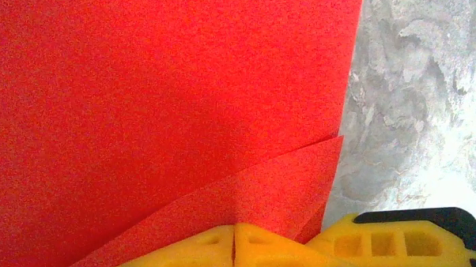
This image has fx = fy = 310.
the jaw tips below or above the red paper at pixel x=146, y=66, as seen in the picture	below
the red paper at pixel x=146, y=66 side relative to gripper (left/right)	left
